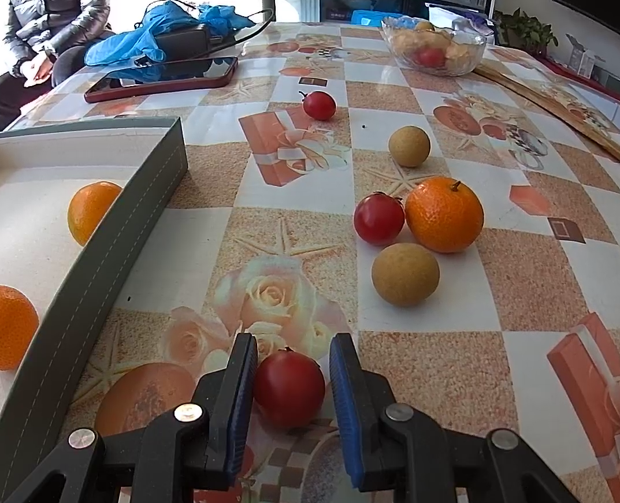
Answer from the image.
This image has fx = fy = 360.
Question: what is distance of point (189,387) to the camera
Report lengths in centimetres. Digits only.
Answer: 11.6

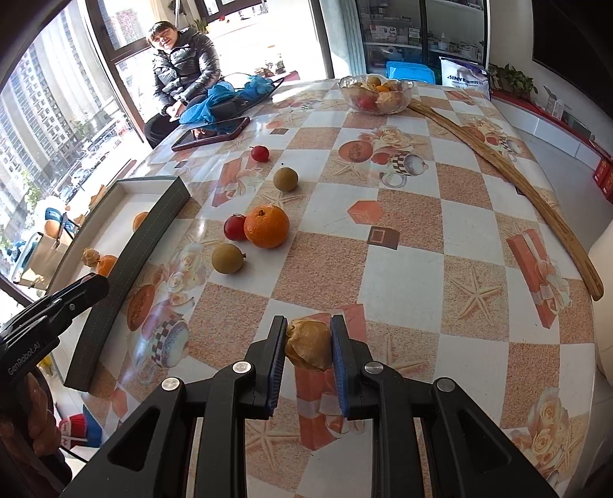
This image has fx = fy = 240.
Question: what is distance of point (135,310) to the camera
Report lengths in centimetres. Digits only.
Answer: 19.3

